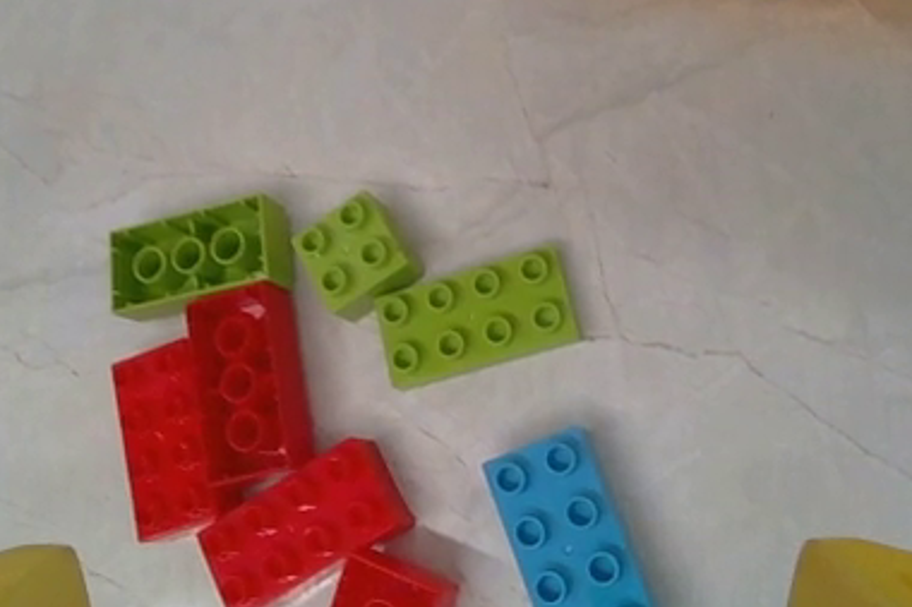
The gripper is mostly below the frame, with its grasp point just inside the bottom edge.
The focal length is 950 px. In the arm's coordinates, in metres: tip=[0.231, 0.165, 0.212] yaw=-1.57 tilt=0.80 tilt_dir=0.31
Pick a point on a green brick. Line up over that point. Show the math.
Green brick: pixel (505, 310)
Where the gripper would land: (631, 545)
Error right in the image ≈ -0.036 m
Error up in the image ≈ 0.072 m
Image right, in the arm's axes = (cos(yaw), sin(yaw)) = (cos(-1.57), sin(-1.57)) = (0.001, -1.000)
Image up, in the arm's axes = (-sin(yaw), cos(yaw)) = (1.000, 0.001)
Move = error right × image right + error up × image up = -0.036 × (0.001, -1.000) + 0.072 × (1.000, 0.001) = (0.072, 0.036) m
Goal = tip + move = (0.231, 0.165) + (0.072, 0.036) = (0.303, 0.201) m
Length of the move = √(0.072² + 0.036²) = 0.080 m
Lined up before the move (within 0.02 m)? 0.080 ≥ 0.02, so no
